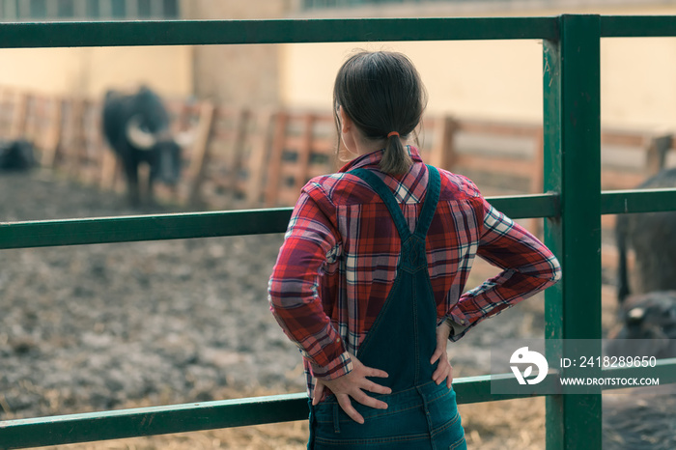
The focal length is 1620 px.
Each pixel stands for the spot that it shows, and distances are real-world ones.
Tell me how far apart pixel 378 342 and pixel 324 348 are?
16 cm

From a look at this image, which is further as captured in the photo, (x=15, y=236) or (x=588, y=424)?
(x=588, y=424)

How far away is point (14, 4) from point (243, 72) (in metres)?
6.51

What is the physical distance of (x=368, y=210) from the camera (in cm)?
291

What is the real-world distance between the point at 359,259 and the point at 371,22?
32.2 inches

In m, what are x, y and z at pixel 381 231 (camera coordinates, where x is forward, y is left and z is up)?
(2.92, -0.08, -0.01)

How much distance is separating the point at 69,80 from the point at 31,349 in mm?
30733

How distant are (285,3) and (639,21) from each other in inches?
1410

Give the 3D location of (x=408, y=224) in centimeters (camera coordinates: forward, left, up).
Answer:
(297, -13, 0)

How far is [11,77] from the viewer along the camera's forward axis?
134 feet

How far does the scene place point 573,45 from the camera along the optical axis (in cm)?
379

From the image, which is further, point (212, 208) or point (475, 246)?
point (212, 208)

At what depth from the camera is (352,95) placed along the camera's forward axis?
2916mm

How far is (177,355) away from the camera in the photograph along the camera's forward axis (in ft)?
31.1

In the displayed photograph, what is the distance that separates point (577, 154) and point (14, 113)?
34.0 meters

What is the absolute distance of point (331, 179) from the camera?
2.96 m

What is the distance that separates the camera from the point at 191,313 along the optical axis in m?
11.4

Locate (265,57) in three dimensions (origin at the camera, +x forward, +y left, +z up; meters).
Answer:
(41.94, 1.88, 4.33)

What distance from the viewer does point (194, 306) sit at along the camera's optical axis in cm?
1177

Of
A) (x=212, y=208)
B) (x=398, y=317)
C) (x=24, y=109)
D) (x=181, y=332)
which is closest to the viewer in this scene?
(x=398, y=317)

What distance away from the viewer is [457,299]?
325cm

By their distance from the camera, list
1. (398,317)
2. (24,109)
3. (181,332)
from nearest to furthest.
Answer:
(398,317) < (181,332) < (24,109)

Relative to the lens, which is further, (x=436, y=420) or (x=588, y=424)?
(x=588, y=424)
